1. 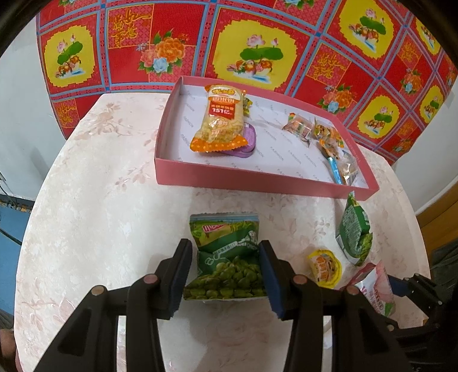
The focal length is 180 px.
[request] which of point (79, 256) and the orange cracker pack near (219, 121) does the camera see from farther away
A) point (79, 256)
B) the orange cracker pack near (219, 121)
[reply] B
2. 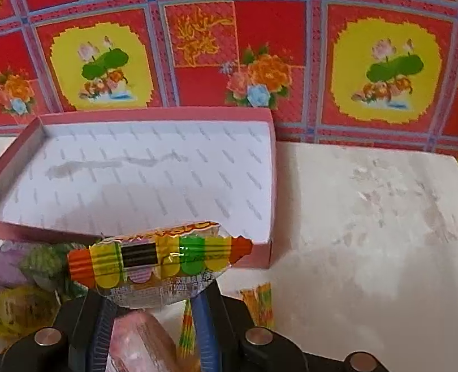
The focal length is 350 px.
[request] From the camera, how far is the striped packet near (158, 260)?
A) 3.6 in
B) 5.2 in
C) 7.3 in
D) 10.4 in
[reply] A
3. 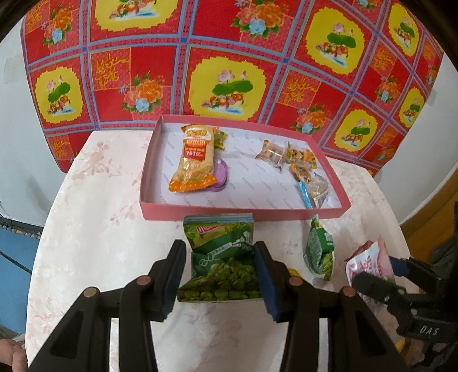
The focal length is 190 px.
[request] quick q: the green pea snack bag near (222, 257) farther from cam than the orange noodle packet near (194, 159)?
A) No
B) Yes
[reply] A
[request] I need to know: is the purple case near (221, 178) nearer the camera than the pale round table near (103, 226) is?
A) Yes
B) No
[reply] B
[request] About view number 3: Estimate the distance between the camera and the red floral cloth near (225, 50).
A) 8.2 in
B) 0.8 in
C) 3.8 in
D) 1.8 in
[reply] A
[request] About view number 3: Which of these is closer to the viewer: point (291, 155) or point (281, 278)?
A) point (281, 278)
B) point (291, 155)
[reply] A
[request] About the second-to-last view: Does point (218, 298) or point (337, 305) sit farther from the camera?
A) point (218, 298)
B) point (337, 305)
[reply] B
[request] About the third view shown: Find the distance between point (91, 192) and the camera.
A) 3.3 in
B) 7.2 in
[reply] B
